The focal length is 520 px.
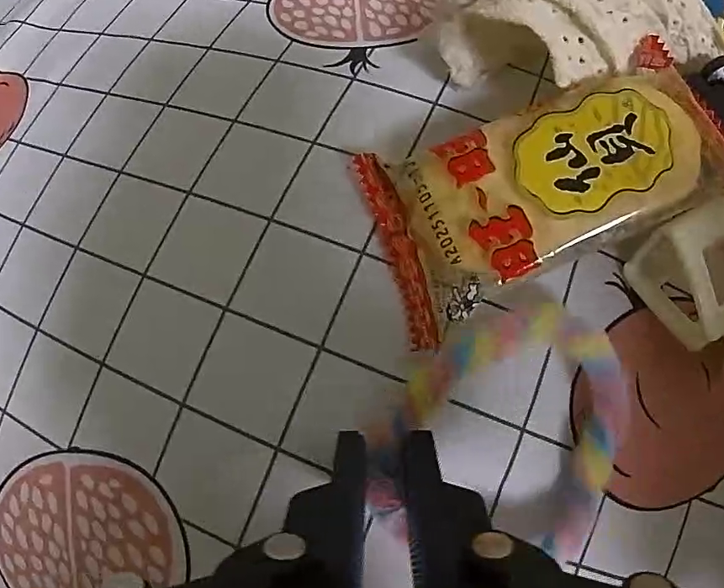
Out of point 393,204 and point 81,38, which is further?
point 81,38

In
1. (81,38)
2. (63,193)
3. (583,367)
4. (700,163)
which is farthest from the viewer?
(81,38)

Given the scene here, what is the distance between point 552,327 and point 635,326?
0.028 m

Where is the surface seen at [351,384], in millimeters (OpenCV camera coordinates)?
(-3, 23, 133)

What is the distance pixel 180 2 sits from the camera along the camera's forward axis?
0.184 metres

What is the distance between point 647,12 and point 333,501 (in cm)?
15.8

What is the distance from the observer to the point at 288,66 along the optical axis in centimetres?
16.8

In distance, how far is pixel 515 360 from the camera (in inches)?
5.23

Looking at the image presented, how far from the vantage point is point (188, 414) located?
132 mm

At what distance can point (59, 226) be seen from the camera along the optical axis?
15.2 centimetres

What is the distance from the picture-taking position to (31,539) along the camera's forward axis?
0.120 metres

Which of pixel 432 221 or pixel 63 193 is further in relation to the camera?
pixel 63 193

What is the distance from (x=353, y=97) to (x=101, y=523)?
0.501ft

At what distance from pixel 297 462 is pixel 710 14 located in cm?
18.7

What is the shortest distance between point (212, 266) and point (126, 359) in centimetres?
3.7

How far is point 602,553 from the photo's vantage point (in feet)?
0.380

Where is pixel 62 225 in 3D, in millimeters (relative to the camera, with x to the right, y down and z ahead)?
(-101, -24, 152)

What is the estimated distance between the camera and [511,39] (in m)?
0.127

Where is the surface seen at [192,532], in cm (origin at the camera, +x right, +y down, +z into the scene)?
(-4.5, 6.3, 12.2)

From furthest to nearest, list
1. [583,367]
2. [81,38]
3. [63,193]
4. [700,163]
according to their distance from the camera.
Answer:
[81,38], [63,193], [583,367], [700,163]

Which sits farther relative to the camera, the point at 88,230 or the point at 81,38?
the point at 81,38

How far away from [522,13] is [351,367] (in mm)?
101

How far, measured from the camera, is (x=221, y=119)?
0.161m
